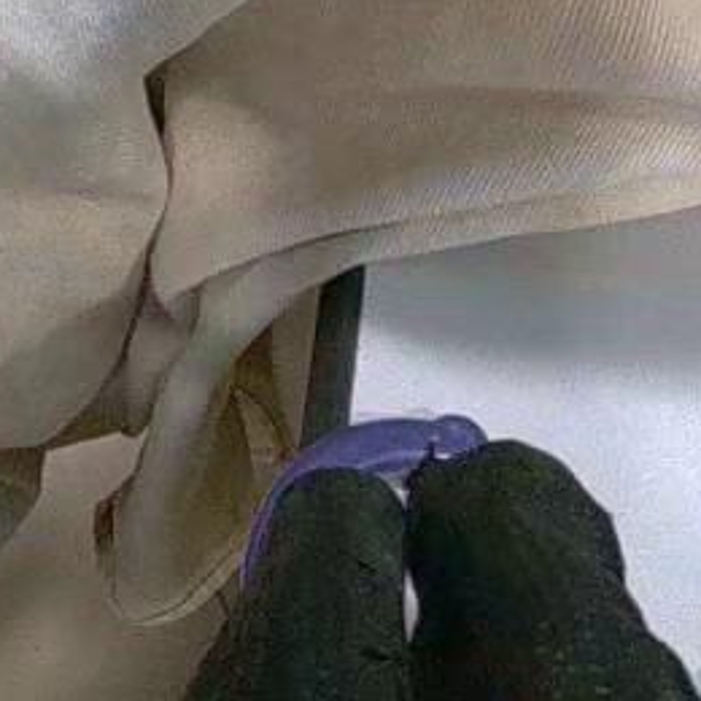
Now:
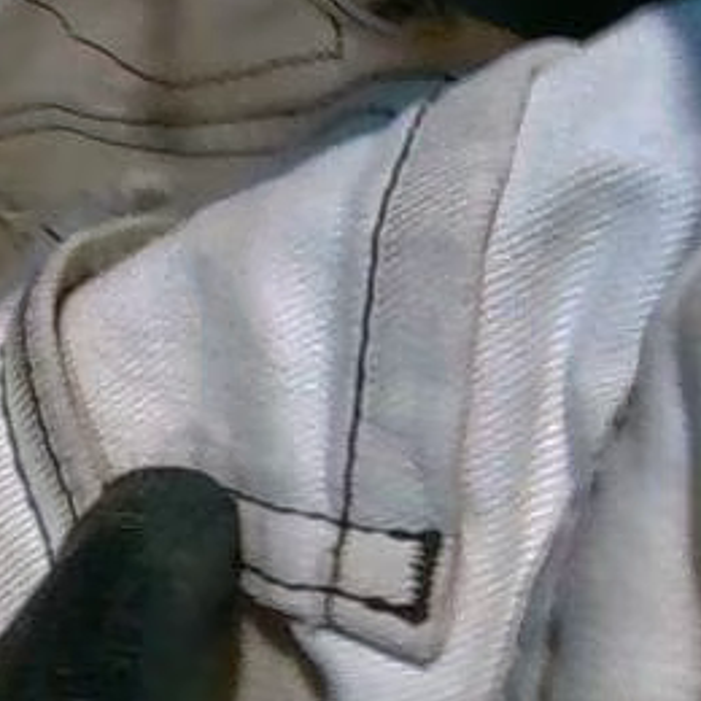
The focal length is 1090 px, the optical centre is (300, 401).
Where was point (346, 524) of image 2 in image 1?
out of view
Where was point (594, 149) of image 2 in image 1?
out of view
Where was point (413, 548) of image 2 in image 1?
out of view
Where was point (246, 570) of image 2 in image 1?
out of view
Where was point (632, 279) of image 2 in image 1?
out of view
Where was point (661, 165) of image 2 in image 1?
out of view
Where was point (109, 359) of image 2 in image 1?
out of view
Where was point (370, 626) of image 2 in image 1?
out of view
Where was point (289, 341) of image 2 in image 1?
out of view
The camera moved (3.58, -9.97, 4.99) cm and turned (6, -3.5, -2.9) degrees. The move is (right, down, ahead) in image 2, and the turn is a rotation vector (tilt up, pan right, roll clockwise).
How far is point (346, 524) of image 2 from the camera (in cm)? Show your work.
Same point in image 1: out of view, so can't triangulate
Depth by eye ≈ 9.7 cm
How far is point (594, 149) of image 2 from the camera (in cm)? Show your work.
Same point in image 1: out of view, so can't triangulate
Depth by eye ≈ 8.9 cm
